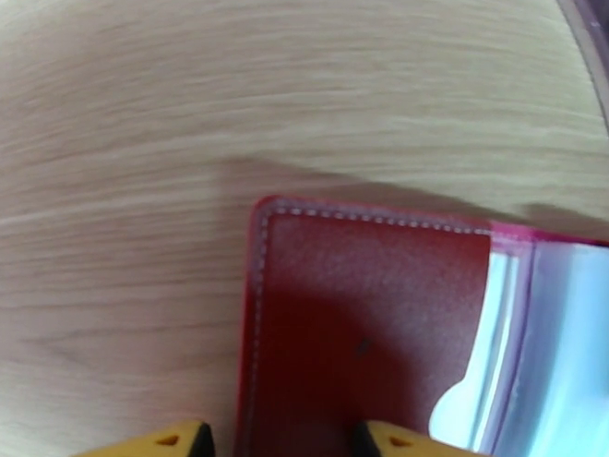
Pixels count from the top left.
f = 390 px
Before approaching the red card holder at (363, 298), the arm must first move 0.7 in to the right and 1.3 in up.
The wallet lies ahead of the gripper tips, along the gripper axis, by 0.4 in.
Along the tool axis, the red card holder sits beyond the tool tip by 0.5 in.
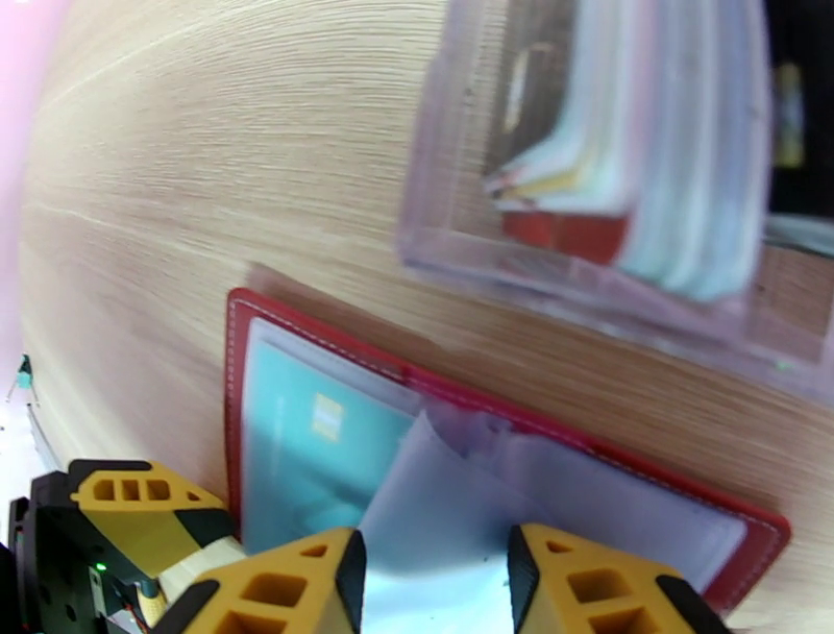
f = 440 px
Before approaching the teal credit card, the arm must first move 1.2 in to the left and 0.3 in up.
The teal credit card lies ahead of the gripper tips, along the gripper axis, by 1.0 in.
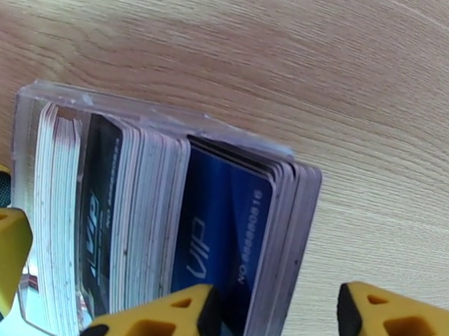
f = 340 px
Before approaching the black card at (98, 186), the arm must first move 2.2 in to the left and 1.1 in up.
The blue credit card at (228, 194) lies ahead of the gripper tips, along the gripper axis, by 0.6 in.
